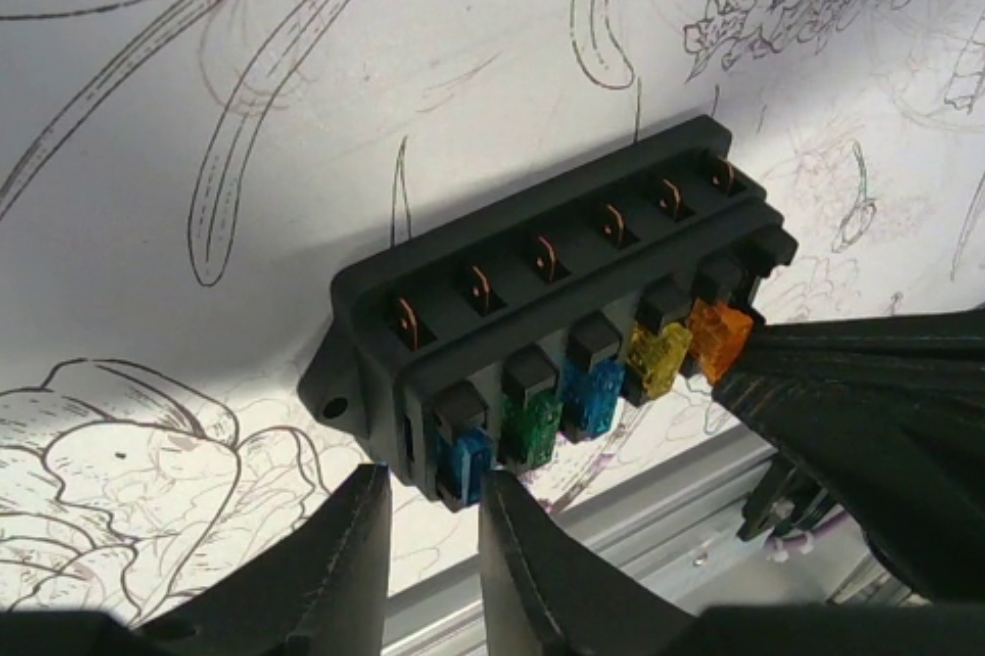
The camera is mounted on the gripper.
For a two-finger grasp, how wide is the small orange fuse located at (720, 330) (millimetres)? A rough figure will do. 11 mm.
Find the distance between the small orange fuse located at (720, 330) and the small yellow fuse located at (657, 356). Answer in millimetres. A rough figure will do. 14 mm.
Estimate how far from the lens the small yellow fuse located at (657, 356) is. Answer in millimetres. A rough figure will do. 160 mm.
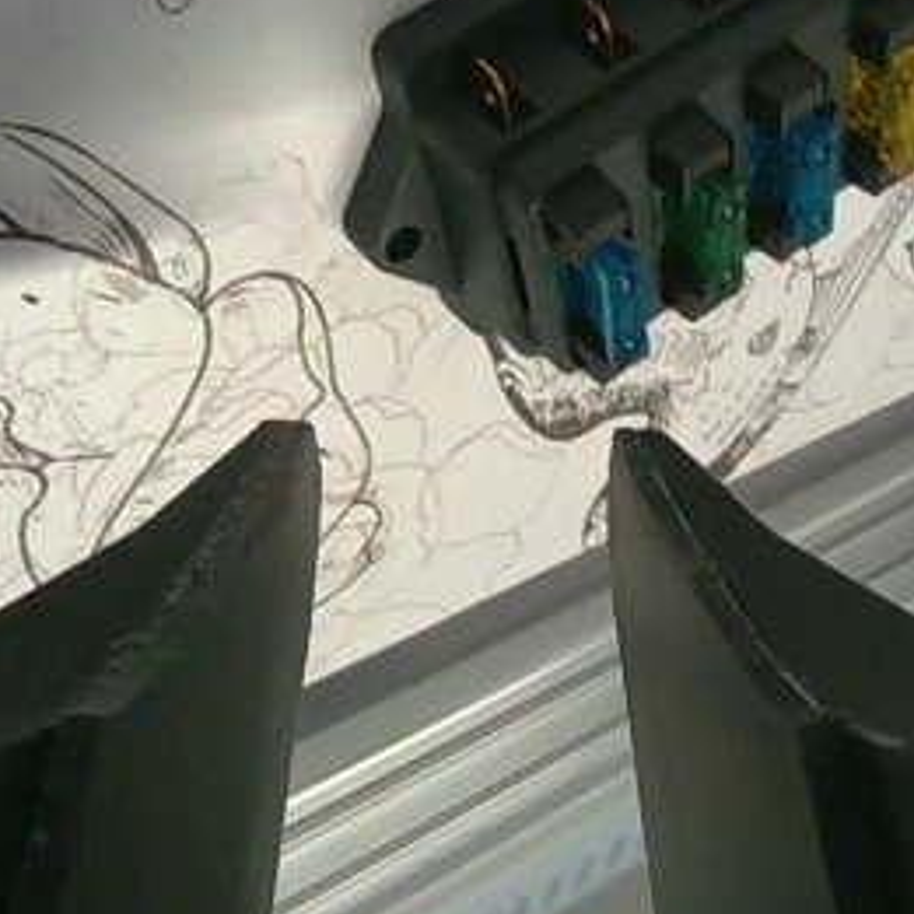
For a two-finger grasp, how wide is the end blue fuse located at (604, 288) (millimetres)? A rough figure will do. 11 mm.
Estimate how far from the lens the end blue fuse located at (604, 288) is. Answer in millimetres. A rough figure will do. 158 mm.
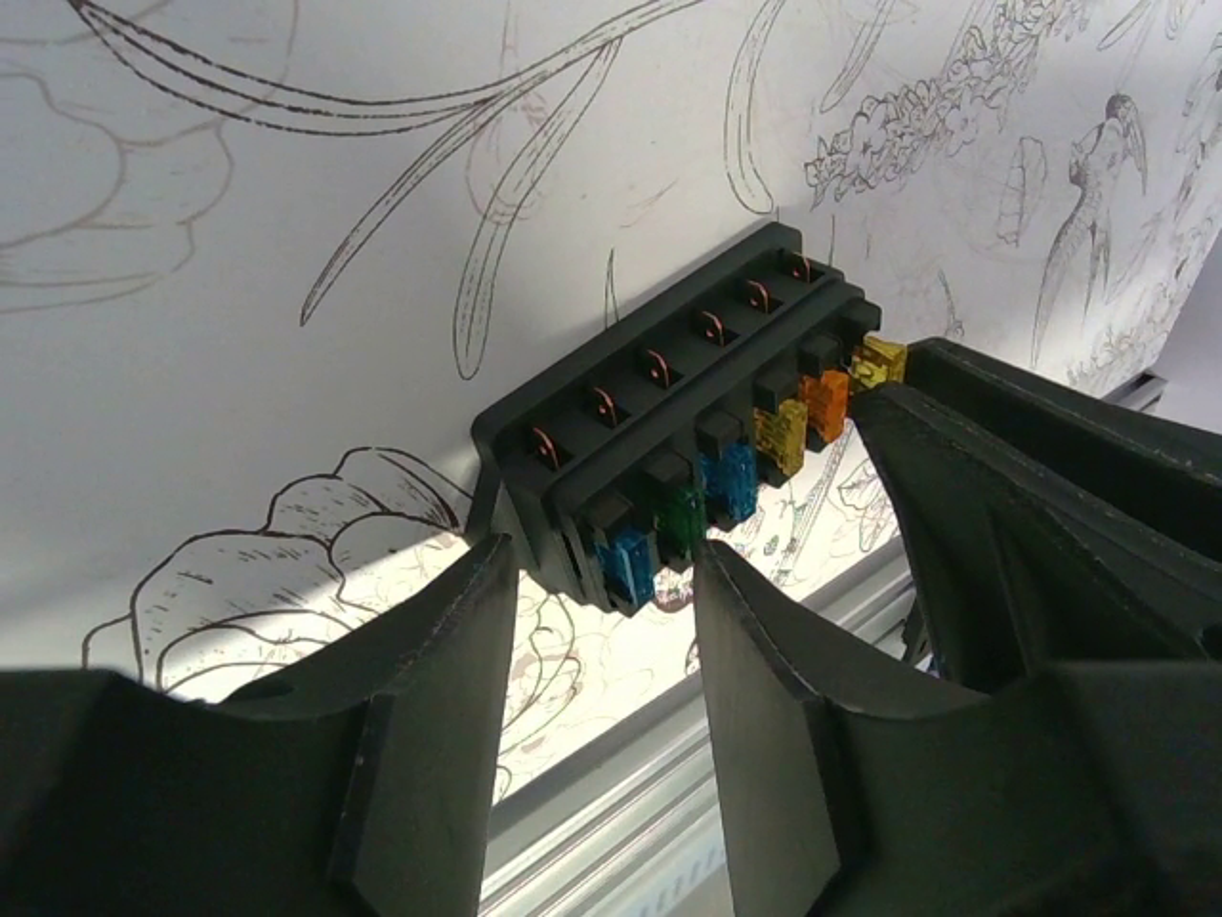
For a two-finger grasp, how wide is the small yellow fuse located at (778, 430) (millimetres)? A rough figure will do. 11 mm.
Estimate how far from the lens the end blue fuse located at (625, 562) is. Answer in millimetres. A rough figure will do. 143 mm.
